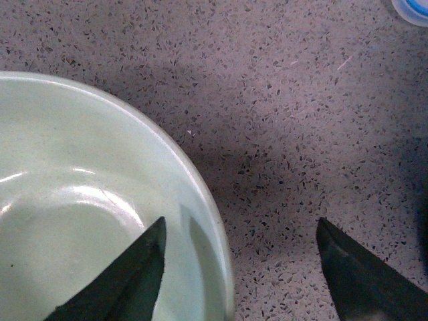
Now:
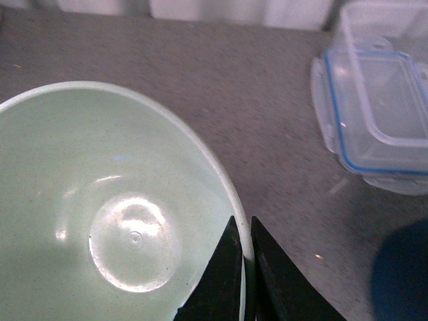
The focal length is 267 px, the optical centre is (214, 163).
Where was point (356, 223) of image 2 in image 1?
[417, 115]
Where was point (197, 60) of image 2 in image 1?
out of view
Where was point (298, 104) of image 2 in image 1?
out of view
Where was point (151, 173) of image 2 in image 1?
moved
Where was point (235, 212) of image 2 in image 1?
moved
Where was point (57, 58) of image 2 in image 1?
out of view
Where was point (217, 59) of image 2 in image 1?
out of view
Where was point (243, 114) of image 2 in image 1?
out of view
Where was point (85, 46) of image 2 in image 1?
out of view
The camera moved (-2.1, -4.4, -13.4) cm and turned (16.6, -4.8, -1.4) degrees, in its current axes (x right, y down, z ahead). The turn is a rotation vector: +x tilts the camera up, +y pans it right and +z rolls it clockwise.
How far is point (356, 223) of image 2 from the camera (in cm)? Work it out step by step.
In image 1: (417, 115)
Lens distortion: small
Without the rotation = (417, 115) rotated by (-16.6, 4.8, 1.4) degrees = (453, 198)
Disparity in x = 453 - 356 = 97 px
Pixels from centre = 453 - 214 = 239 px
Depth = (focal length * move right - pixels from centre * move ahead) / disparity = (267 * (-2.1) - 239 * (-13.4)) / 97 = (-560.7 - (-3202.6)) / 97 = 2641.9 / 97 = 27.2 cm
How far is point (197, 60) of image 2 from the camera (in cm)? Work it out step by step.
In image 1: out of view, so can't triangulate
Depth by eye: about 36.4 cm
